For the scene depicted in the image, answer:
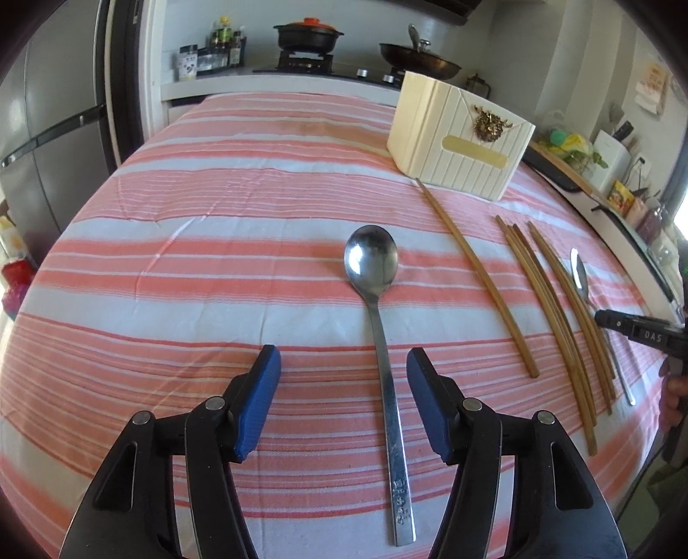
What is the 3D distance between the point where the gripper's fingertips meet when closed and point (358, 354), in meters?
0.009

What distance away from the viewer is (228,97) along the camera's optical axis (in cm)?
47.5

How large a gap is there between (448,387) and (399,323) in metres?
0.067

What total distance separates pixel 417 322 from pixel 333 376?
61 millimetres

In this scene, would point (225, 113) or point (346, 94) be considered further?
point (346, 94)

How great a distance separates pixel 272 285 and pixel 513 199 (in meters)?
0.375

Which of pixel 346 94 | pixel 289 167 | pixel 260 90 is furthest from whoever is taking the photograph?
pixel 346 94

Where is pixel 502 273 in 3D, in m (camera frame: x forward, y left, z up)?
(0.200, -0.139, 0.009)

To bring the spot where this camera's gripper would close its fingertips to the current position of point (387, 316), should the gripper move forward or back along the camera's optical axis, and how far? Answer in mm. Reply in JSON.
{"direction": "forward", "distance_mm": 20}

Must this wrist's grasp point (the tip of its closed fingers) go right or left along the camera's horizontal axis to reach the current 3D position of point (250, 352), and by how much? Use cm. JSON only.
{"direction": "left", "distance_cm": 4.4}

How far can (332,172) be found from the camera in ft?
0.839

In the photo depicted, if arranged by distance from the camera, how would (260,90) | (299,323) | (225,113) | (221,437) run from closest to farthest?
(221,437) → (299,323) → (225,113) → (260,90)

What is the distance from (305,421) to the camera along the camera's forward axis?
105 mm

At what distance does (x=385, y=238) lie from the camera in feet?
0.527

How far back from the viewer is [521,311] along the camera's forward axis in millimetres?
174

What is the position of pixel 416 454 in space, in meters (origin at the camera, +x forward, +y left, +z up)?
(0.100, -0.034, -0.078)

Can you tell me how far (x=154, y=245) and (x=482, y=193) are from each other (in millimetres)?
357

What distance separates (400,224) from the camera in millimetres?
215

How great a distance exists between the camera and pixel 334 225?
0.647 feet

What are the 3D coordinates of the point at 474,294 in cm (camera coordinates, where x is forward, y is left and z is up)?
(17.7, -9.7, -0.7)

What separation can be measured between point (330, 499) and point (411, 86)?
0.379 metres

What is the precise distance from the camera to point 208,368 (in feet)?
0.364

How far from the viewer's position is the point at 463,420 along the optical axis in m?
0.068

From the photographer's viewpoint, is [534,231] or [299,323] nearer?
[299,323]

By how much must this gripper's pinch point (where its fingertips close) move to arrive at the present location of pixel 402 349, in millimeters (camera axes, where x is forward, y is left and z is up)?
(7, -33, 0)

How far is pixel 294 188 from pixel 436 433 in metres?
0.216

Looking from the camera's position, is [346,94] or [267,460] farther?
[346,94]
